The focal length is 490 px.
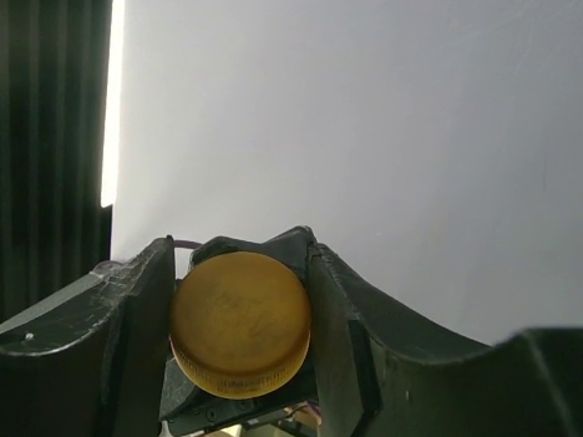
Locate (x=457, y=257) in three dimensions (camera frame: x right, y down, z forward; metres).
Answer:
(0.245, 0.056, 0.747)

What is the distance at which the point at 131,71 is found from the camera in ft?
2.738

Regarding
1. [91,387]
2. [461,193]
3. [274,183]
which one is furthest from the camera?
[274,183]

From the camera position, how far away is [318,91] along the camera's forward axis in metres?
0.732

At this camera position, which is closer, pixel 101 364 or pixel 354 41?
pixel 101 364

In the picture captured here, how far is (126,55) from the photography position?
0.828 metres

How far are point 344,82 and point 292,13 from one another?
0.129 meters

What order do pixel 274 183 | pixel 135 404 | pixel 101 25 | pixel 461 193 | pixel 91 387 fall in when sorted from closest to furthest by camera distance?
pixel 91 387 < pixel 135 404 < pixel 461 193 < pixel 274 183 < pixel 101 25

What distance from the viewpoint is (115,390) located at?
0.242 ft

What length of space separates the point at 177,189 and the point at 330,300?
2.684 ft

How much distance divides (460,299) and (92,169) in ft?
7.085

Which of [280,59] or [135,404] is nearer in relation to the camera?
[135,404]

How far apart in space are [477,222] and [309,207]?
25.1cm

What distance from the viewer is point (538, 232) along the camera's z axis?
696 mm

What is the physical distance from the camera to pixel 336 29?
2.269 feet

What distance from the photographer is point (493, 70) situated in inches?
25.40

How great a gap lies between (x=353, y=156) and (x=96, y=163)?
6.706 feet

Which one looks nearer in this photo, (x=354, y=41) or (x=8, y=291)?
(x=354, y=41)

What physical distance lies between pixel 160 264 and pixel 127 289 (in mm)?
22

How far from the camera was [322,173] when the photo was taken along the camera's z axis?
0.773 metres

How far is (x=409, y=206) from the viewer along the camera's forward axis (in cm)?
74.6

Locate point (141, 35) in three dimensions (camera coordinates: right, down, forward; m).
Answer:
(-0.258, -0.315, 0.803)

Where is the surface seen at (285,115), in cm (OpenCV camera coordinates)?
(-0.9, -16.3, 76.0)
